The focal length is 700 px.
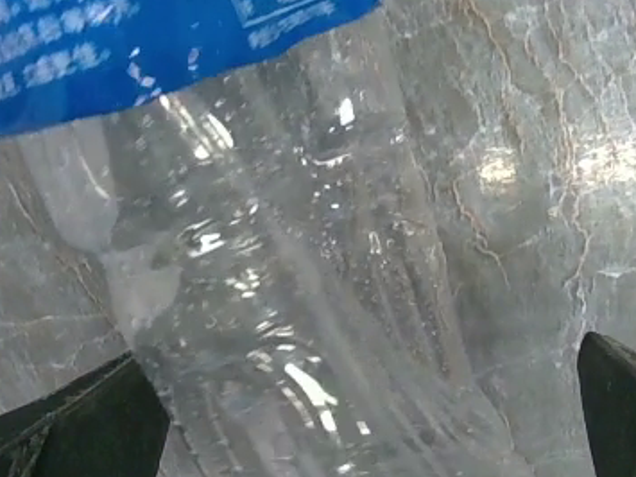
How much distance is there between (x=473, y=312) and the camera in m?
0.16

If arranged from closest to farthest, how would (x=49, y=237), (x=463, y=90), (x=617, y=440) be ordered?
1. (x=617, y=440)
2. (x=463, y=90)
3. (x=49, y=237)

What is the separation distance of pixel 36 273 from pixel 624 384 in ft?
0.42

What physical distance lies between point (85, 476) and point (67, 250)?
0.07 meters

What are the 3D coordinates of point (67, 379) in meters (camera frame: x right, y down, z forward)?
(-0.061, 0.034, 0.176)

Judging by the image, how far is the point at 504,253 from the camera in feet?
0.51

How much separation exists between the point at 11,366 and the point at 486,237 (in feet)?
0.39

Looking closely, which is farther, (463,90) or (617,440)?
(463,90)

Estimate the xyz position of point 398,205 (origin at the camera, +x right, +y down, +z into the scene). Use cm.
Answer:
(1.8, -0.7, 15.1)

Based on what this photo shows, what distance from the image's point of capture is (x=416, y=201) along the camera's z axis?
0.15 meters

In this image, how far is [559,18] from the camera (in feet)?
0.45

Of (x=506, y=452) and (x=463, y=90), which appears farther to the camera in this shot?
(x=506, y=452)

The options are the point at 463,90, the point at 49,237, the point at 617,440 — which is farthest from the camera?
the point at 49,237

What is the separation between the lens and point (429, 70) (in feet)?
0.47

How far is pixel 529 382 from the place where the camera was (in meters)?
0.16

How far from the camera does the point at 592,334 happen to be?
0.15 meters

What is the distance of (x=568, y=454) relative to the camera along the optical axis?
0.17 m

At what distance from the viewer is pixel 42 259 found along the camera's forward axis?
0.17 m

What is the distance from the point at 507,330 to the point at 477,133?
0.153 ft

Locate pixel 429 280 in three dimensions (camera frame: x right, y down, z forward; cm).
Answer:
(2.5, 1.0, 15.6)

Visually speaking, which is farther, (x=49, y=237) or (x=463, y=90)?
(x=49, y=237)

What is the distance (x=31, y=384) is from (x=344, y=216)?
0.297 feet

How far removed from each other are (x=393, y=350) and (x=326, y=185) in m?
0.04
